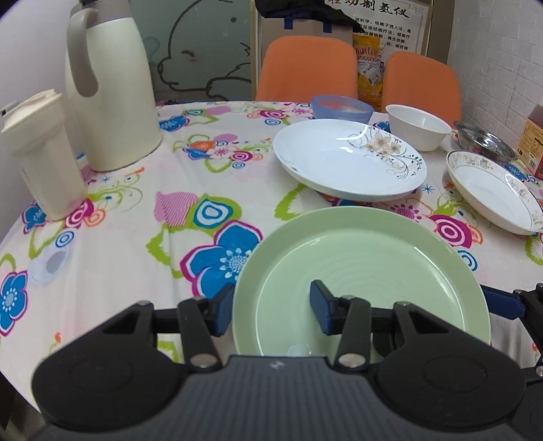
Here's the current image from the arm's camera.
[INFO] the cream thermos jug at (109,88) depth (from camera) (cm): 22.0
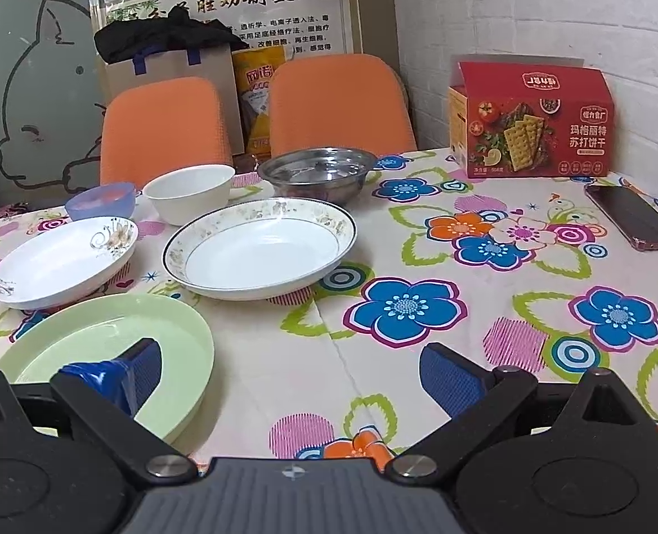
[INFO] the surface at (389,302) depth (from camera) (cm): 32.1
